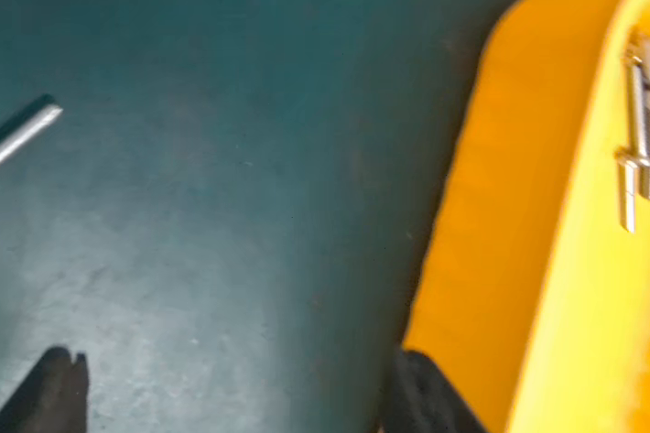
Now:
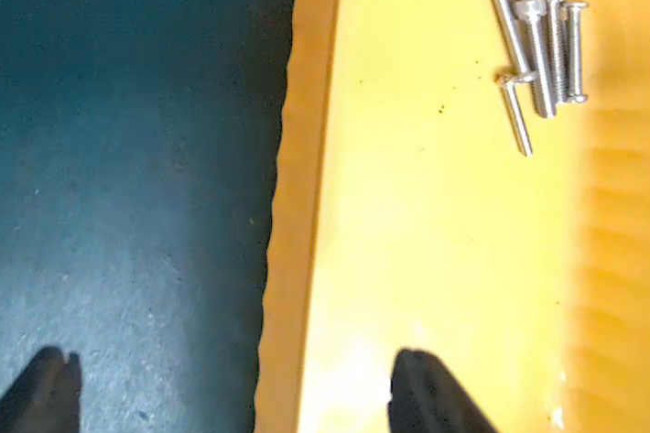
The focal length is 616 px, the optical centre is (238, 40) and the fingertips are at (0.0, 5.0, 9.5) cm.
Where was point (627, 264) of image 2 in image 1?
out of view
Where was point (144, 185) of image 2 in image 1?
[333, 181]
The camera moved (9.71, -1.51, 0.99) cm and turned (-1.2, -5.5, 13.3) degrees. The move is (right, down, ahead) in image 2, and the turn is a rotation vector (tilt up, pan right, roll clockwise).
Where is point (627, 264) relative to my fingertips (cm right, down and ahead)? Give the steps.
Match in image 1: out of view, so can't triangulate
Depth by eye ≈ 24.0 cm
Right of the camera ≈ 15.2 cm
Down from the camera ≈ 8.2 cm
From the fingertips = (right, down, depth) - fingertips = (15.2, 8.2, 24.0) - (0.0, 5.0, 9.5) = (15.2, 3.2, 14.5) cm
Is that point where the fingertips would close? no
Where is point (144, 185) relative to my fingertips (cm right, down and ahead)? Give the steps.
Match in image 1: (333, 181)
Lens distortion: small
Corrected for the turn = (333, 181) rotated by (1.2, 5.5, -13.3) degrees = (423, 138)
Disparity in x = 423 - 144 = 279 px
Pixels from centre = 423 - 238 = 185 px
Depth = (focal length × move right - pixels from centre × move ahead) / disparity = (616 × 9.71 - 185 × 0.99) / 279 = (5981.36 - 183.15) / 279 = 5798.21 / 279 = 20.8 cm
Right of the camera ≈ -3.2 cm
Down from the camera ≈ 4.6 cm
From the fingertips = (right, down, depth) - fingertips = (-3.2, 4.6, 20.8) - (0.0, 5.0, 9.5) = (-3.2, -0.4, 11.3) cm
Is that point where the fingertips would close? no
